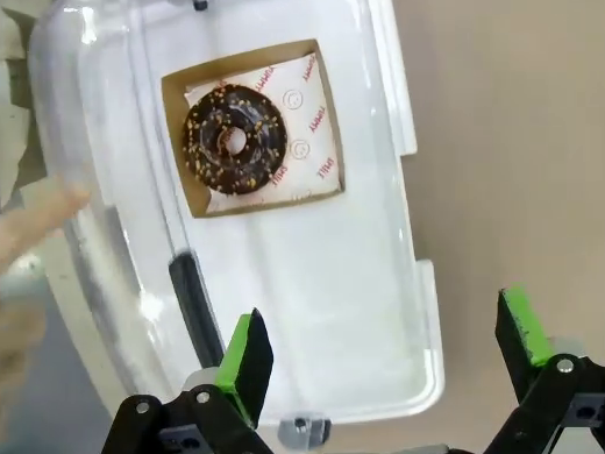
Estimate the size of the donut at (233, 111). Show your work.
Actual size ~ 9.3 cm
Opposite edges: (235, 85), (235, 193)
Apparent size = 193 - 85 = 108 px
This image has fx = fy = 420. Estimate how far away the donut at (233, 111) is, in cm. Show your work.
Distance = focal length * actual size / apparent size = 420 * 9.3 / 108 = 36.2 cm
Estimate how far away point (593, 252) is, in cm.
39.2
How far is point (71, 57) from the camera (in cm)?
19.6
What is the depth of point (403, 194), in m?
0.365
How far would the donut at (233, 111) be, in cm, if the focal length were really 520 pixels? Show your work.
Distance = focal length * actual size / apparent size = 520 * 9.3 / 108 = 44.8 cm
